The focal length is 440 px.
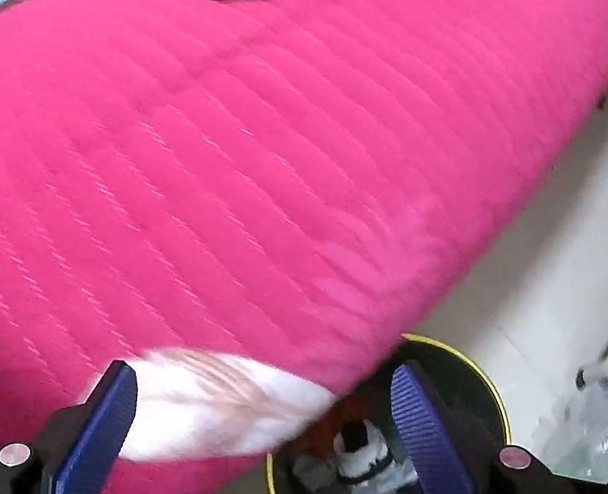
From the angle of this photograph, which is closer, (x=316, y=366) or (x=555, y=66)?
(x=316, y=366)

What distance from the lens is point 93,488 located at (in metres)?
0.07

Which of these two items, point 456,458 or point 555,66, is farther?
point 555,66

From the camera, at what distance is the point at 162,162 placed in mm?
189

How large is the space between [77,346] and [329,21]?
0.21m

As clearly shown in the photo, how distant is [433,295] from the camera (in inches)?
8.95

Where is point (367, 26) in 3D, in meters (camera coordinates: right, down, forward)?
(0.039, -0.127, 0.232)

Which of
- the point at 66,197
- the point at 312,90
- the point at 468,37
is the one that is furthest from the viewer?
the point at 468,37

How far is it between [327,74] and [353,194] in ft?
0.22

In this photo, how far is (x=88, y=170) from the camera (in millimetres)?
183

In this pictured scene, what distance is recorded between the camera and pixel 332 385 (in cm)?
19.9

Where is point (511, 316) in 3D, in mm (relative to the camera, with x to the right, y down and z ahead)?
(354, 113, 685)

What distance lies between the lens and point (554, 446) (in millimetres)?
576

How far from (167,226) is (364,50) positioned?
0.465 ft

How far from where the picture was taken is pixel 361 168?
0.662 ft

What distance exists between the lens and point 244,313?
0.18 m

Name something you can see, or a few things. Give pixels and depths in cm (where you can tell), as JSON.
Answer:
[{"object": "blurred white wad", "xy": [386, 483], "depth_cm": 51.4}, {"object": "pink bed cover", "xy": [203, 146], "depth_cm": 19.3}, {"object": "black bin", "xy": [498, 430]}, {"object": "clear plastic bag", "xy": [606, 419]}]

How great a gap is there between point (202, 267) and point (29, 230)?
0.08m
